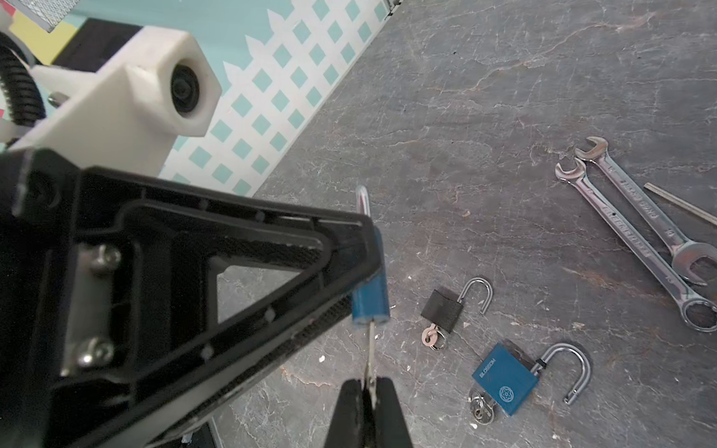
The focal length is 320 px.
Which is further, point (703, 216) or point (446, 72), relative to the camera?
point (446, 72)

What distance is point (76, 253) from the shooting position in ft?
0.25

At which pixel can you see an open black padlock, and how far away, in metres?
[441,311], 0.303 metres

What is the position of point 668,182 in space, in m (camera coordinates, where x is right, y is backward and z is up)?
(0.260, -0.258, 0.032)

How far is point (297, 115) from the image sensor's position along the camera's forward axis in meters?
0.69

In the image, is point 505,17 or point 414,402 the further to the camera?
point 505,17

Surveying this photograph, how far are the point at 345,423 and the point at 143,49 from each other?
0.456 feet

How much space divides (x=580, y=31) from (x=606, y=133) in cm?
15.2

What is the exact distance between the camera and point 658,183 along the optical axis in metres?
0.26

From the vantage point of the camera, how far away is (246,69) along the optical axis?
1.964 ft

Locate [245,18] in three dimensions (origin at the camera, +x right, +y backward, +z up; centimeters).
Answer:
(-19.8, -56.8, 33.9)

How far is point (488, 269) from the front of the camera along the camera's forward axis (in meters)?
0.31

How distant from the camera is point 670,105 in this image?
284 mm

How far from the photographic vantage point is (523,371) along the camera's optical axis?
0.808 ft

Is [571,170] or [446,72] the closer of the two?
[571,170]

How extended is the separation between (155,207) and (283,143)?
0.64 m

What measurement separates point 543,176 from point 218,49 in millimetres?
548

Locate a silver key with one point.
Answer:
(370, 350)

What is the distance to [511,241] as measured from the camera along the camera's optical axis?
1.013ft
